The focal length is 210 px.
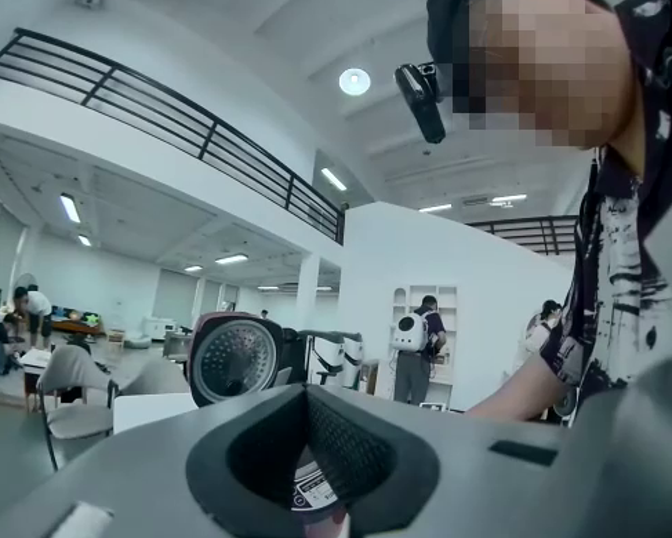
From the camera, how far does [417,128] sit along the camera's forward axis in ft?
16.036

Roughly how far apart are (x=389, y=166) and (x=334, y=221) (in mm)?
3199

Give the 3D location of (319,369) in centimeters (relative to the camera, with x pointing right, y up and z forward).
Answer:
(-18.0, -124.2, 241.8)

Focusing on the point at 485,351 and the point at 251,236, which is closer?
the point at 485,351

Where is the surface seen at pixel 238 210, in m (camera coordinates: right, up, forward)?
(-1.210, 0.760, 2.401)

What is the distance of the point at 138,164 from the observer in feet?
4.565

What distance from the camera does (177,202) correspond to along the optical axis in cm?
244.0

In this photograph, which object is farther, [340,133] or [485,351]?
[340,133]

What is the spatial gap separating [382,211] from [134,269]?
7.050 m

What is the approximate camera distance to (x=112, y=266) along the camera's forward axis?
4006 millimetres

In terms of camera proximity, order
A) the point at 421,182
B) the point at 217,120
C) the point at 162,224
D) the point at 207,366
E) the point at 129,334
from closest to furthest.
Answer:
the point at 207,366
the point at 217,120
the point at 162,224
the point at 129,334
the point at 421,182

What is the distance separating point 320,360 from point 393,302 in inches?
61.19

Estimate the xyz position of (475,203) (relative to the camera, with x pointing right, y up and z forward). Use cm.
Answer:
(505.5, 237.2, 694.2)

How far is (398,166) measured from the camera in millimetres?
6266

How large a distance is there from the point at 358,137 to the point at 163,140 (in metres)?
5.152

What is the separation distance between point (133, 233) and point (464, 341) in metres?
6.509

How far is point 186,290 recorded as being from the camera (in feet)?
19.148

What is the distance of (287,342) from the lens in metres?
2.361

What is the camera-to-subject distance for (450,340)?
276.7 centimetres

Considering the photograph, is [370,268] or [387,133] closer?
[370,268]

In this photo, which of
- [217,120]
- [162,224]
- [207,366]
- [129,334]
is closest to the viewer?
[207,366]

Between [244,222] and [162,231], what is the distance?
2332 mm

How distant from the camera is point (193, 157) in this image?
75.19 inches
